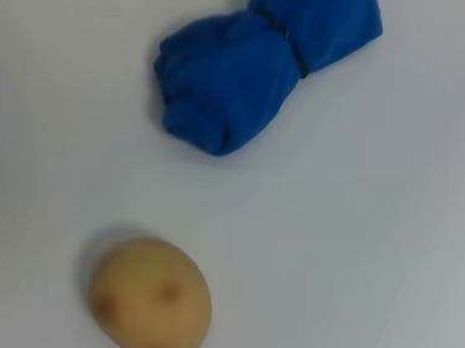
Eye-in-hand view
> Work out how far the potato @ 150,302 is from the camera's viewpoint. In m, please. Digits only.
0.402
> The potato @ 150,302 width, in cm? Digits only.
7.4
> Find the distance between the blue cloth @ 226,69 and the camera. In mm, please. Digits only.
429
